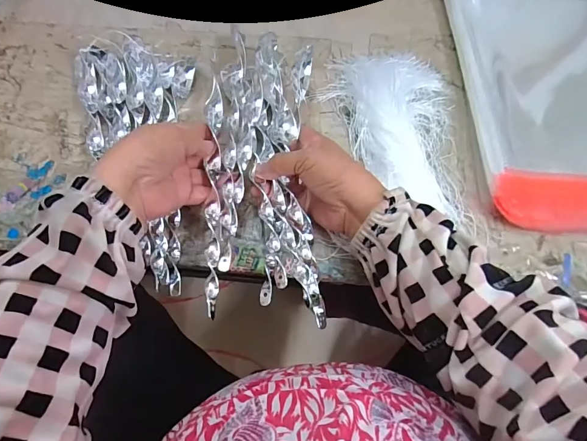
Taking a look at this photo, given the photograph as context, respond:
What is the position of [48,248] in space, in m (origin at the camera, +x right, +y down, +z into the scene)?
(-0.154, 0.018, 0.221)

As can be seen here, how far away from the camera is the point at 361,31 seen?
52.0cm

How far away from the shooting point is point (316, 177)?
12.89 inches

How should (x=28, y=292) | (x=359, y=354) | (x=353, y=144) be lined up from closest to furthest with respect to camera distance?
(x=28, y=292) → (x=353, y=144) → (x=359, y=354)

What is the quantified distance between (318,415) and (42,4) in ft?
2.079

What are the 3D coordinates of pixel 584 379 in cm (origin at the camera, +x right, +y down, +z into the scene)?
(16.2, 8.9, 22.3)

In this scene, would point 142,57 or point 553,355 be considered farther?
point 142,57

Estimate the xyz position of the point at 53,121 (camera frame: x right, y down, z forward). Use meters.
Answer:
(-0.286, -0.118, 0.417)

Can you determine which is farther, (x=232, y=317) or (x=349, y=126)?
(x=232, y=317)

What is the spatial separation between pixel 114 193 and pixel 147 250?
97 mm

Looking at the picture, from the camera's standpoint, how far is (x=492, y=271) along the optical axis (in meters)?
0.277

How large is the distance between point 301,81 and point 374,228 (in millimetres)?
201

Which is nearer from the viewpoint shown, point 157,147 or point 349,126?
point 157,147

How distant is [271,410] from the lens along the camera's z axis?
10.61 inches

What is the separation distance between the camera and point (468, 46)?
490 millimetres

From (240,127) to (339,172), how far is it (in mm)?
126

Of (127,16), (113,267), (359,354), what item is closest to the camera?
(113,267)

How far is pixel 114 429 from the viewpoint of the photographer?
441 millimetres

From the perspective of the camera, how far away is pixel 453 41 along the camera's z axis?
0.508 metres

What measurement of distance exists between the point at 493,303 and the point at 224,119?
0.290 metres

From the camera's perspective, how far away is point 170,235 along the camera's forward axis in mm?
362

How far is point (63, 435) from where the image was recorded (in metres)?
0.197

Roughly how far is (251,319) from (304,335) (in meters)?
0.150
